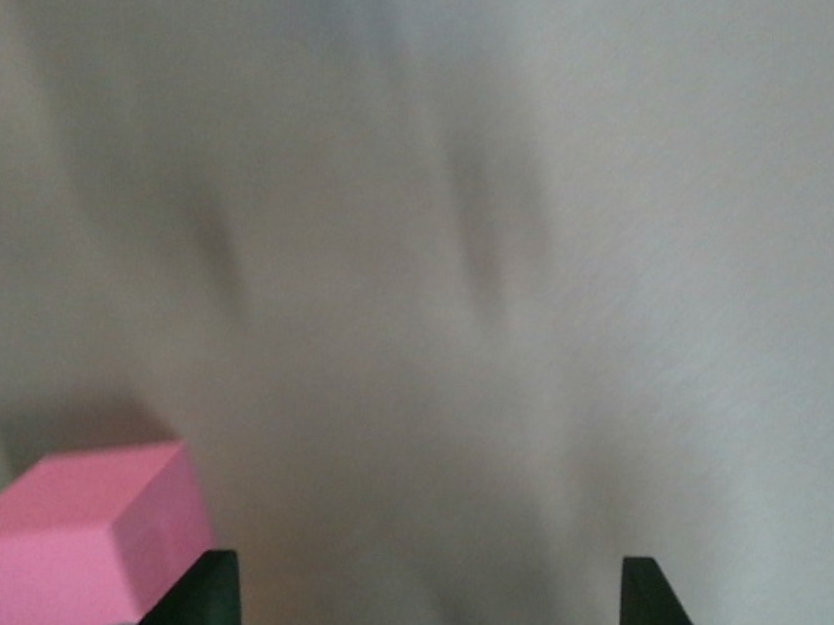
Input: How far apart sideways are the gripper tips and the block at (82, 545), and in what direction?
Output: 11.5 cm to the left
Input: How far does the TCP still need to travel forward to reach the level of the block at (82, 545)?
Output: roughly 4.3 cm
